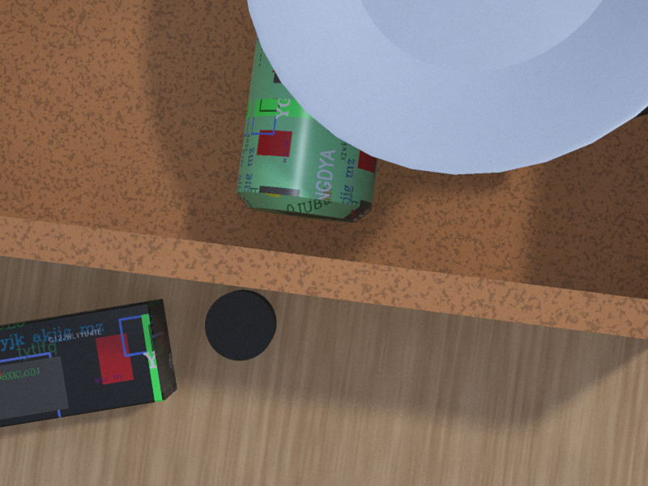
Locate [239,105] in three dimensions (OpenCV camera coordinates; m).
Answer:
(-0.041, -0.067, 0.419)

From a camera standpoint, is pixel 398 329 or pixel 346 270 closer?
pixel 346 270

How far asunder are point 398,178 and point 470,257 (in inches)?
2.03

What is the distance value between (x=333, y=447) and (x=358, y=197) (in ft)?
0.428

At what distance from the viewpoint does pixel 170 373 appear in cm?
40.8

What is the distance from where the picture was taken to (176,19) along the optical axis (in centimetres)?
42.0

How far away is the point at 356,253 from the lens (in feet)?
1.371

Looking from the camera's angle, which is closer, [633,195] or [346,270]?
[346,270]

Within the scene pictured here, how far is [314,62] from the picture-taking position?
336 mm

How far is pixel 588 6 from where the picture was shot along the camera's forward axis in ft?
1.012

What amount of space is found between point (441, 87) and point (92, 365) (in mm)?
196

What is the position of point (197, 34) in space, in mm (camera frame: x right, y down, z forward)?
(-62, -102, 420)

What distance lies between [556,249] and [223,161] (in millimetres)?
167

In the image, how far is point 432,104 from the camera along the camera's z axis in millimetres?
323

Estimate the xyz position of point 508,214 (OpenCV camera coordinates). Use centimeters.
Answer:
(9.0, -1.4, 41.8)

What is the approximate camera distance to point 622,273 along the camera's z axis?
0.418 meters

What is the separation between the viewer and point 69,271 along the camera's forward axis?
0.421 m

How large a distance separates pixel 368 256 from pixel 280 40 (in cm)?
12.4

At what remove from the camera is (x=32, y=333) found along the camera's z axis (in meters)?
0.385

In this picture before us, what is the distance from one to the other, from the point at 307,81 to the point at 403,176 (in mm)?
101
